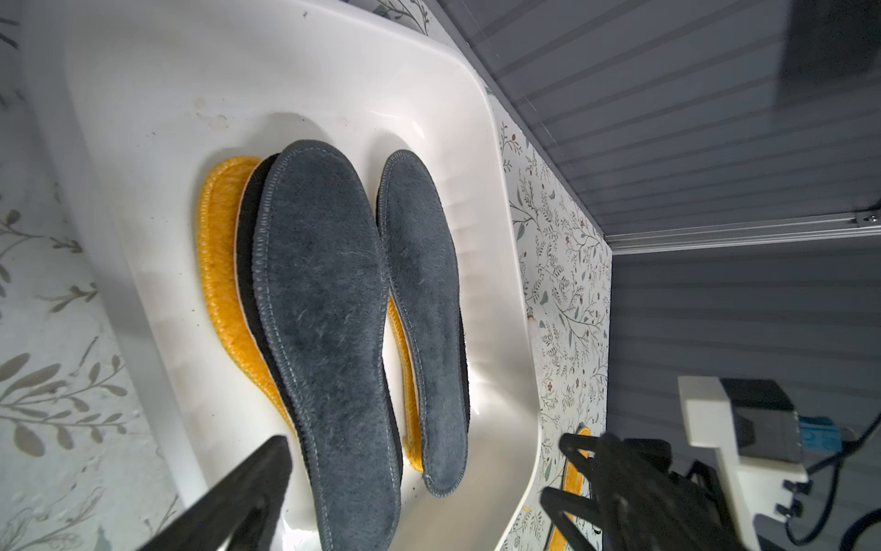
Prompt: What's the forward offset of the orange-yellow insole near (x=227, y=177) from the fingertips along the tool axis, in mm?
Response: 110 millimeters.

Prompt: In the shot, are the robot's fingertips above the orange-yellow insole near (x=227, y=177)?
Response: No.

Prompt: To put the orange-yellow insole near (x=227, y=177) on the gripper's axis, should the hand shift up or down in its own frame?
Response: Up.

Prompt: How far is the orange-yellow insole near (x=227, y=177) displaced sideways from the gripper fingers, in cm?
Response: Left: 11.5 centimeters.

